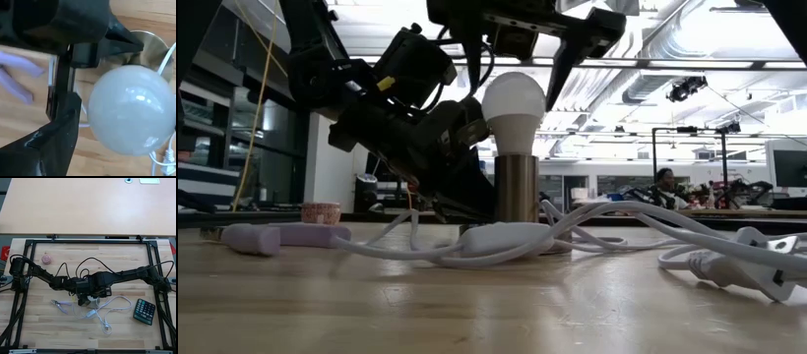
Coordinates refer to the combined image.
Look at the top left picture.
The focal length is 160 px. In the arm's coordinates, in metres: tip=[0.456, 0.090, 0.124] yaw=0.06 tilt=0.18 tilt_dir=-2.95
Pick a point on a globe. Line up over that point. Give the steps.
Globe: at (130, 108)
Where the gripper would land: (126, 115)
Gap right in the picture ≈ 0.003 m
Gap up in the picture ≈ 0.014 m
Picture right, in the arm's axes = (cos(yaw), sin(yaw)) = (cos(0.06), sin(0.06)) = (0.998, 0.060)
Picture up, in the arm's axes = (-sin(yaw), cos(yaw)) = (-0.060, 0.998)
Move = gap right × picture right + gap up × picture up = 0.003 × (0.998, 0.060) + 0.014 × (-0.060, 0.998) = (0.002, 0.014) m
Target = tip + move = (0.456, 0.090) + (0.002, 0.014) = (0.458, 0.104) m
Distance to move = √(0.002² + 0.014²) = 0.014 m
Lined up before moving (within 0.02 m)? 0.014 < 0.02, so yes
